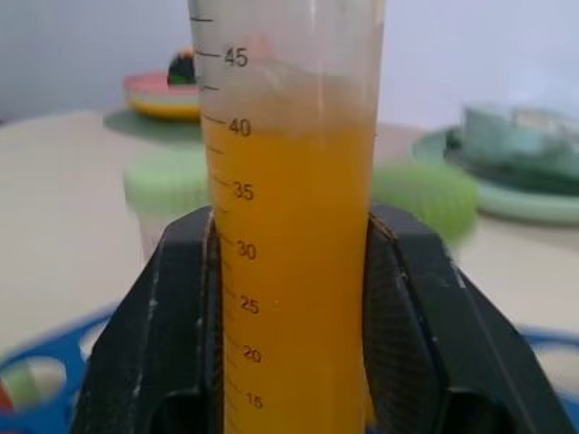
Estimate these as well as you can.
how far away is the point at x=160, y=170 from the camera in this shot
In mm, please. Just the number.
160
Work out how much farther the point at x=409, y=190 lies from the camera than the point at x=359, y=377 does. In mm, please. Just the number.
46
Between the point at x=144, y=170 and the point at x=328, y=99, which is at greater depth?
point at x=144, y=170
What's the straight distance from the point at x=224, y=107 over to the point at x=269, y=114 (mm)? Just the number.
7
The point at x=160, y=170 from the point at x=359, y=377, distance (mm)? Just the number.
90
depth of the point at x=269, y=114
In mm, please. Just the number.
70
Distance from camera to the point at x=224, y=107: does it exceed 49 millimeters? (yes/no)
Yes.
